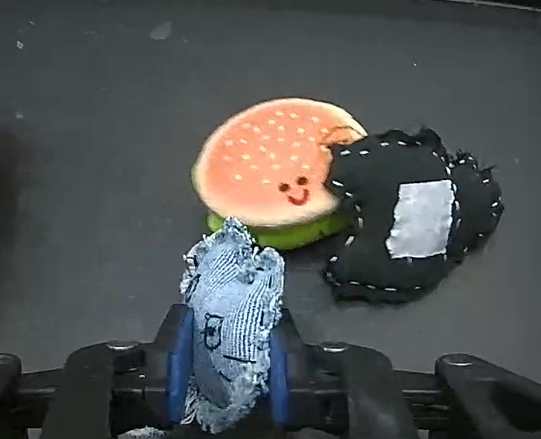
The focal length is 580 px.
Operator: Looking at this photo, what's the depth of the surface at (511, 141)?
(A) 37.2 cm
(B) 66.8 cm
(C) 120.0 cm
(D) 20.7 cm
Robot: (D)
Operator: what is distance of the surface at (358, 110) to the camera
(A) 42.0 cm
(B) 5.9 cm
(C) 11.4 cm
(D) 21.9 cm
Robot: (D)
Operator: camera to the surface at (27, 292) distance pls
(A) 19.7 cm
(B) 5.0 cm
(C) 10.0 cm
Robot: (A)
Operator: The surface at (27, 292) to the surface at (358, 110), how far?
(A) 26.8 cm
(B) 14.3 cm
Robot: (B)
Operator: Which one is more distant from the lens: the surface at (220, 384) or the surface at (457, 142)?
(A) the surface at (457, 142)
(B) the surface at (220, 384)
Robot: (A)
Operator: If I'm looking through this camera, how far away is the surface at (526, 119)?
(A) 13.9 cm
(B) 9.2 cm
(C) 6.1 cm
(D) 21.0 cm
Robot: (D)
